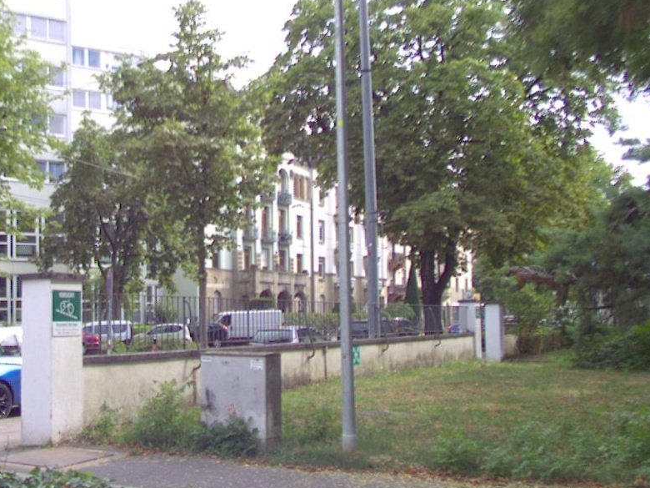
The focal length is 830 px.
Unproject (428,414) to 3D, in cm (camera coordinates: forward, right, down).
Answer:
(1082, 123, 207)

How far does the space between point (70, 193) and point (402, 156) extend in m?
18.7

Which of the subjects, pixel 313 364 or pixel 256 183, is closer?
pixel 313 364

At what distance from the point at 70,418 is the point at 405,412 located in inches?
168

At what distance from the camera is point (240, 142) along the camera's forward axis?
19.9 meters

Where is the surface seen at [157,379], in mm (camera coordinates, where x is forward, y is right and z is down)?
(8632, -1773, 1391)

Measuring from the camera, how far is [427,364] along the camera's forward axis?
21.1 metres

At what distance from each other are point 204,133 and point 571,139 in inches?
776

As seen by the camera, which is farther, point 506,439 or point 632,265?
point 632,265

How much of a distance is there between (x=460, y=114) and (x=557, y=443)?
78.5 ft

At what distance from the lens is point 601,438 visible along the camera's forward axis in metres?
8.39

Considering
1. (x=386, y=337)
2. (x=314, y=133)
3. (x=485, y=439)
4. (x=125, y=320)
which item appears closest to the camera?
(x=485, y=439)

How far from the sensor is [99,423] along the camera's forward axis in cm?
938

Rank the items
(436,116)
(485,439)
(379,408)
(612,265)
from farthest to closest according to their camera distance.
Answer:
(436,116), (612,265), (379,408), (485,439)

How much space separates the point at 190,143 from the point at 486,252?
30.0 metres

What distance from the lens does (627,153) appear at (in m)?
21.2

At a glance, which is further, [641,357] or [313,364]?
[641,357]

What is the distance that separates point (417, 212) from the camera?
95.0 ft

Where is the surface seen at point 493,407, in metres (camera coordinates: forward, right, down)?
(11.98, 2.21, 2.17)

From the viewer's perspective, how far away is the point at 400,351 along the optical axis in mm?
19396

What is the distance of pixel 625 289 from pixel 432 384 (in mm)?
6032

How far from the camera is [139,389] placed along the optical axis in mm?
10140

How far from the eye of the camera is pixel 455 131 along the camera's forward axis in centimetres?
3089
